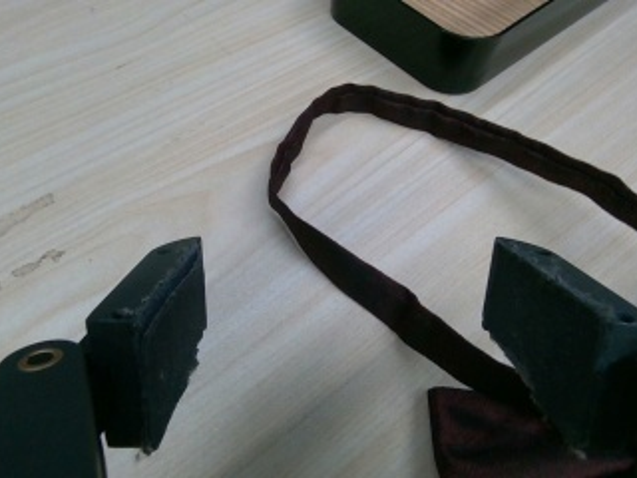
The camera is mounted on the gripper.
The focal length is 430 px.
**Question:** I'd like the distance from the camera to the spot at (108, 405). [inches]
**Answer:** 2.6 in

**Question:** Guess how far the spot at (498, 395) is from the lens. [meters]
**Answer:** 0.130 m

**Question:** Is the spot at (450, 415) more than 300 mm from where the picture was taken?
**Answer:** no

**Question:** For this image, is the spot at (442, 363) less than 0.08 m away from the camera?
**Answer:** no

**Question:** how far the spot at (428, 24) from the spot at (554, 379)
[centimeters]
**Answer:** 15.8 cm

